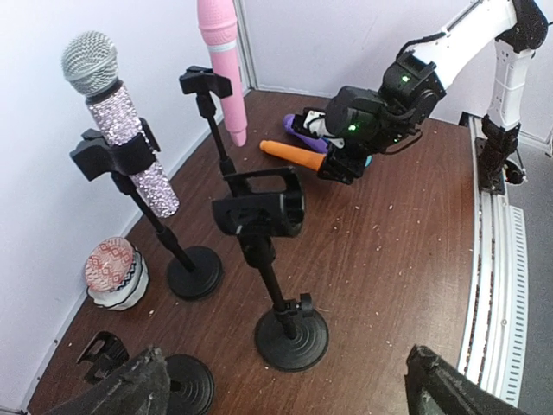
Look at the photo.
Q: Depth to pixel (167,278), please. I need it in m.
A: 0.507 m
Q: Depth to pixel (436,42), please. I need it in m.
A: 0.314 m
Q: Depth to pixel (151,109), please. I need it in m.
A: 0.610 m
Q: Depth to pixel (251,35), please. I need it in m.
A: 0.816 m
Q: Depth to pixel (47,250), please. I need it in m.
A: 0.440 m
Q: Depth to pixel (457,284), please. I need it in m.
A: 0.442 m
